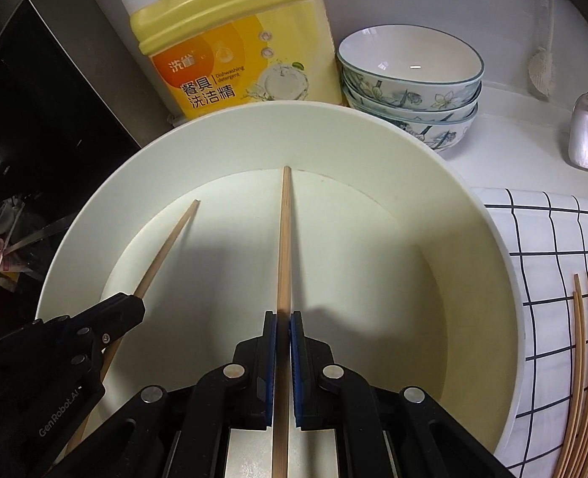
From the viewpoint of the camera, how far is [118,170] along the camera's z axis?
0.169 meters

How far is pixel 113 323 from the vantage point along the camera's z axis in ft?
0.359

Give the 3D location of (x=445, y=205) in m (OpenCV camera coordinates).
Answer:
(0.071, -0.017, 0.107)

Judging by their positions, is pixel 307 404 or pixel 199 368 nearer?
pixel 307 404

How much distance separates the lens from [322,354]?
0.087 meters

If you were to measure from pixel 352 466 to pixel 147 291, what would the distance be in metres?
0.181

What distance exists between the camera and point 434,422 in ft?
0.161

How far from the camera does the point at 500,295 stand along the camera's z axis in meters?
0.074

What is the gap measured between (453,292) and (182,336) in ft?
0.526

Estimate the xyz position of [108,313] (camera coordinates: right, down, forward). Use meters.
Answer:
(-0.100, 0.039, 0.110)

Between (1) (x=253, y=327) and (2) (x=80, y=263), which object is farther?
(2) (x=80, y=263)

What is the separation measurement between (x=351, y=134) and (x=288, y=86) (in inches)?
2.84

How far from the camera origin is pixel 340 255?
0.152 m

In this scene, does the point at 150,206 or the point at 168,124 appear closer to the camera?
the point at 150,206

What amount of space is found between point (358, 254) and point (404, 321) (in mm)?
47

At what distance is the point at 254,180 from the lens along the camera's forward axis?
0.646 feet

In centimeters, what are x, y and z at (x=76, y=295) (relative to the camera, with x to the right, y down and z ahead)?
(-18.2, 4.3, 15.8)

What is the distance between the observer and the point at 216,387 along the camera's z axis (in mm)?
63

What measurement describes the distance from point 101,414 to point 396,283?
23.2 cm

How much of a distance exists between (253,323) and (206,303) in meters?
0.036

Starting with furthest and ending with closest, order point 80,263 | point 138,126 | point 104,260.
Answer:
point 138,126, point 104,260, point 80,263

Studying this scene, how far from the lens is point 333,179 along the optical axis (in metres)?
0.180

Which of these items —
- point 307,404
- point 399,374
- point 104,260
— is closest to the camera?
point 307,404
